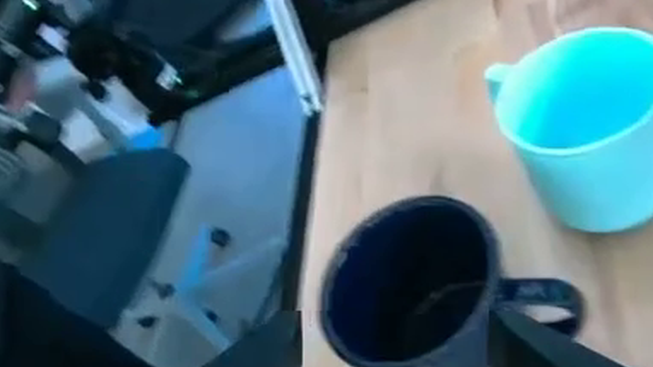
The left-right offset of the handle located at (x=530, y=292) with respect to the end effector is 3.1 inches right.
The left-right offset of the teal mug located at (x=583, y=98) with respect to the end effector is 5.1 inches right.
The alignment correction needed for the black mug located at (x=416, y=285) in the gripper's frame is 1.3 inches right and 3.9 inches down.
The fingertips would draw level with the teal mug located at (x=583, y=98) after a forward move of 9.5 inches.
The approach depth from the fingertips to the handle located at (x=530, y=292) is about 5.9 inches.
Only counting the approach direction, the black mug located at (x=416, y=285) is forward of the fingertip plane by 8.9 inches.
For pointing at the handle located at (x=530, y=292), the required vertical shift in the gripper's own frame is down.
